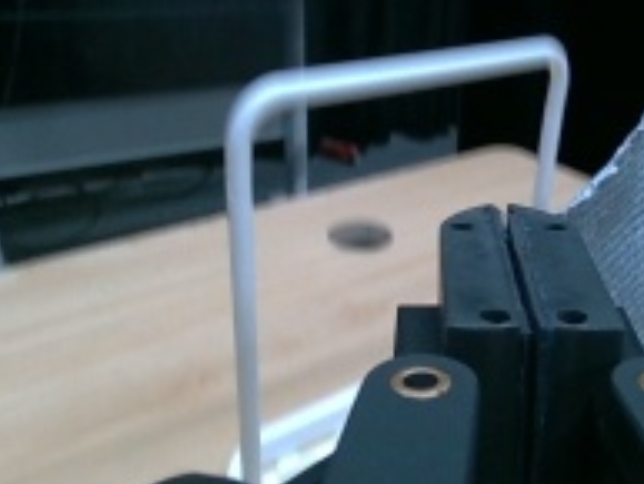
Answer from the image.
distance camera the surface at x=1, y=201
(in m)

2.007 metres

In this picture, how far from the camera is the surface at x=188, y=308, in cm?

46.8 centimetres

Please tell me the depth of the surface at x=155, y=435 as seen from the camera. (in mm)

367 millimetres

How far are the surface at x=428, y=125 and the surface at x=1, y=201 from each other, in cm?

138.1 centimetres

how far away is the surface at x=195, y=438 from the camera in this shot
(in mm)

365 millimetres

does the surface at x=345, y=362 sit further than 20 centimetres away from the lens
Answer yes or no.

yes

